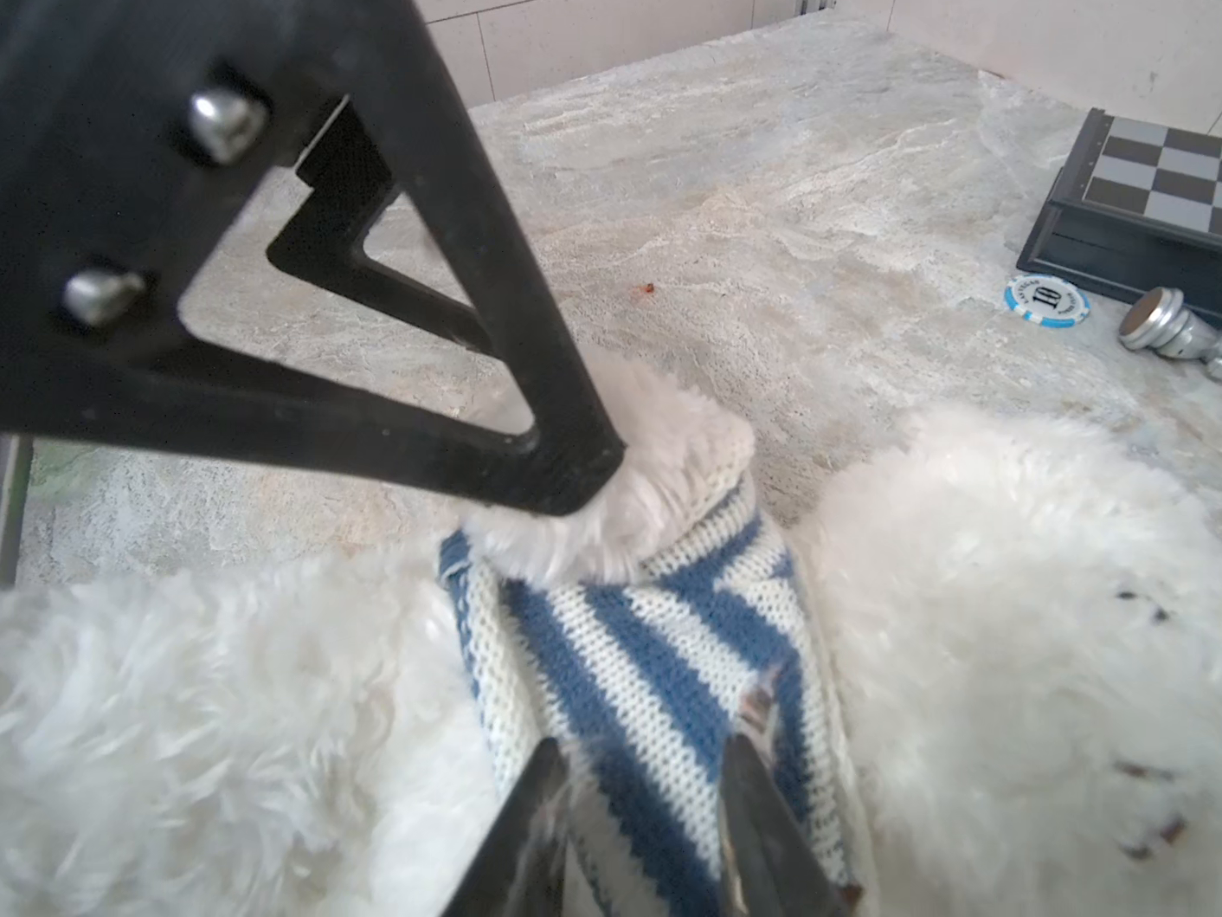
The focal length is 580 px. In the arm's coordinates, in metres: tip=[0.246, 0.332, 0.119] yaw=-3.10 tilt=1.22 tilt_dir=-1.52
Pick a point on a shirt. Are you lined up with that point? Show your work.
Shirt: pixel (640, 651)
Spot straight below the gripper: (624, 779)
Error right in the picture: about 0.003 m
Error up in the picture: about 0.020 m
Picture right, in the arm's axes = (cos(yaw), sin(yaw)) = (cos(-3.10), sin(-3.10)) = (-0.999, -0.042)
Picture up, in the arm's axes = (-sin(yaw), cos(yaw)) = (0.042, -0.999)
Move = error right * picture right + error up * picture up = 0.003 * (-0.999, -0.042) + 0.020 * (0.042, -0.999) = (-0.002, -0.020) m
Goal = tip + move = (0.246, 0.332) + (-0.002, -0.020) = (0.244, 0.312) m
Length of the move = sqrt((-0.002)^2 + (-0.020)^2) = 0.02010 m
Lined up (within 0.02 m)? 0.02010 >= 0.02, so no
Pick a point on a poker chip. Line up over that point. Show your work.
Poker chip: pixel (1045, 300)
Spot straight below the gripper: (624, 779)
Error right in the picture: about 0.226 m
Error up in the picture: about 0.237 m
Picture right, in the arm's axes = (cos(yaw), sin(yaw)) = (cos(-3.10), sin(-3.10)) = (-0.999, -0.042)
Picture up, in the arm's axes = (-sin(yaw), cos(yaw)) = (0.042, -0.999)
Move = error right * picture right + error up * picture up = 0.226 * (-0.999, -0.042) + 0.237 * (0.042, -0.999) = (-0.216, -0.246) m
Goal = tip + move = (0.246, 0.332) + (-0.216, -0.246) = (0.030, 0.086) m
Length of the move = sqrt((-0.216)^2 + (-0.246)^2) = 0.327 m
Lined up to begin with (within 0.02 m)? 0.327 >= 0.02, so no
